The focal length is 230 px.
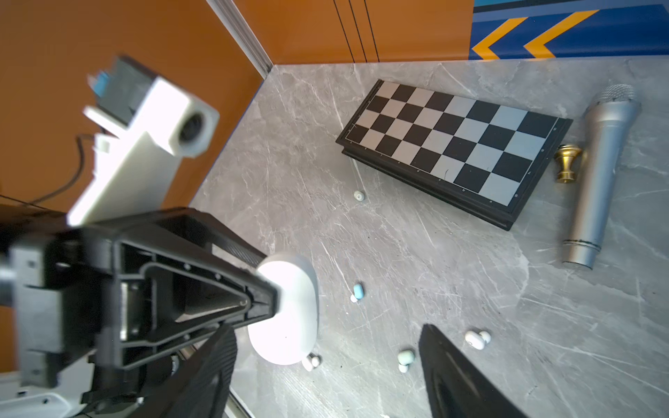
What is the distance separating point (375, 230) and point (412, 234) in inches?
2.41

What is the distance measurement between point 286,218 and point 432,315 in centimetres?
31.2

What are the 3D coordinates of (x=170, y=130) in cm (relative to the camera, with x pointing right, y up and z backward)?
(-8.4, 3.6, -12.5)

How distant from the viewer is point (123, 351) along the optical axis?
0.115 m

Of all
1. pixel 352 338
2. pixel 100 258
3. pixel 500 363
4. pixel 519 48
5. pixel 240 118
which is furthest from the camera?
pixel 240 118

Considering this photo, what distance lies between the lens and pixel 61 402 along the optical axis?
0.303 m

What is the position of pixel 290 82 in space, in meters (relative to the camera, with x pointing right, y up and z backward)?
(-0.108, 0.328, -0.689)

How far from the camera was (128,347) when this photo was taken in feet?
0.383

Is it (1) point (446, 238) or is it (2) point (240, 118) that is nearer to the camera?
(1) point (446, 238)

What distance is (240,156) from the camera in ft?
2.141

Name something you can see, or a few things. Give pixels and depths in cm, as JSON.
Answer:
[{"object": "white oval charging case", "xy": [287, 308], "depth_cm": 12.8}, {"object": "brass knob", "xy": [566, 162], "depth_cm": 31.5}, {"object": "silver microphone", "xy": [598, 170], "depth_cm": 28.6}]

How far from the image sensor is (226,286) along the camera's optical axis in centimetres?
12.6

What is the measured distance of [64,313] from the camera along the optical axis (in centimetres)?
10.4

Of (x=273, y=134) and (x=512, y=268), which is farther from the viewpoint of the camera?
(x=273, y=134)

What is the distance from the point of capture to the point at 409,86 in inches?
17.77

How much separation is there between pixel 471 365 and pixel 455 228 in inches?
12.81

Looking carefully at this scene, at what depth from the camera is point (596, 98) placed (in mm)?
314

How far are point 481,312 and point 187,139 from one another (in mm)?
371
